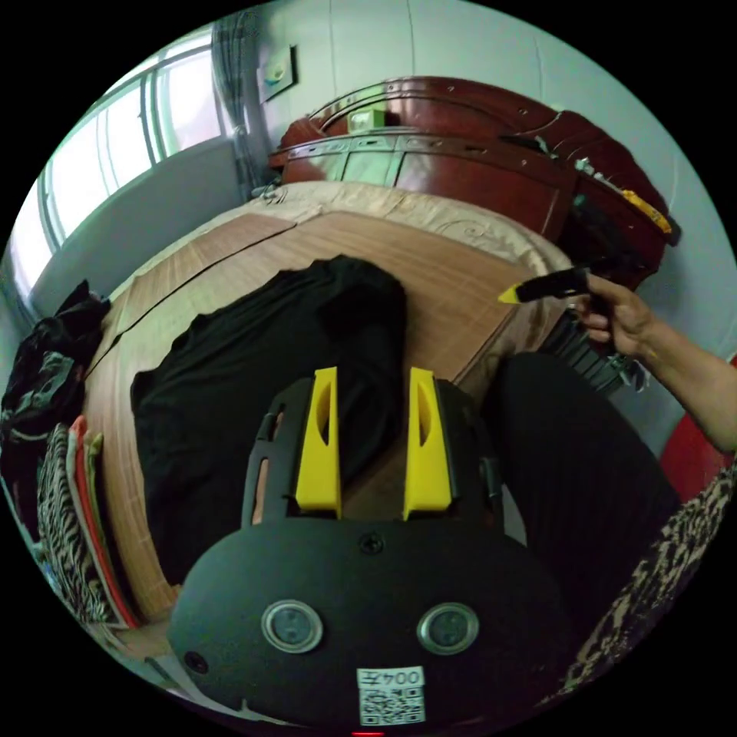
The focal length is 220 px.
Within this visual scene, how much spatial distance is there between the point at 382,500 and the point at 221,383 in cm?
27.1

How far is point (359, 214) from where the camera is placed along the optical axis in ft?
2.146

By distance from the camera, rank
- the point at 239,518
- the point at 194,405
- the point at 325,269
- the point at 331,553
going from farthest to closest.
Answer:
the point at 325,269
the point at 194,405
the point at 239,518
the point at 331,553

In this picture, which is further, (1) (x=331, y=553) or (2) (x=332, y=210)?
(2) (x=332, y=210)

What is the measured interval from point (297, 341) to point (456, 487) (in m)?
0.296

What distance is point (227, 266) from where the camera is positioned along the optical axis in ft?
1.661

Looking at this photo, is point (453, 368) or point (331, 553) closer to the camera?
point (331, 553)

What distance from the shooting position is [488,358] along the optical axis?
0.291m

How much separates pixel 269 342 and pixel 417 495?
1.045 feet

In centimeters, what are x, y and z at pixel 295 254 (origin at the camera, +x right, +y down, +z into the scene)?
(-20.2, -31.3, 49.9)

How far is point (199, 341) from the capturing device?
0.330 metres

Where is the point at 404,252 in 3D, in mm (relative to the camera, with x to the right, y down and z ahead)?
(74, -288, 464)

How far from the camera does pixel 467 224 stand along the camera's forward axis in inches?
20.00

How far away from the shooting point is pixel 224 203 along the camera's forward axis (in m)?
1.273

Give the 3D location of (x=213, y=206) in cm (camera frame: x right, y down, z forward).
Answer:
(-138.0, -144.6, 122.1)

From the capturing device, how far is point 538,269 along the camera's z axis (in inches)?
16.30

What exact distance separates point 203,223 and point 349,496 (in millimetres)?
2280

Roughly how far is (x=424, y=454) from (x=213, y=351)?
14.96 inches

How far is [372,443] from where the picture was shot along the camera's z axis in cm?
21.9

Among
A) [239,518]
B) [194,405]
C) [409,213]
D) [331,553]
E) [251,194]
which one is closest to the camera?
[331,553]

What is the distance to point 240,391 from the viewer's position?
0.262m

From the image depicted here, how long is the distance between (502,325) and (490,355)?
0.073 m
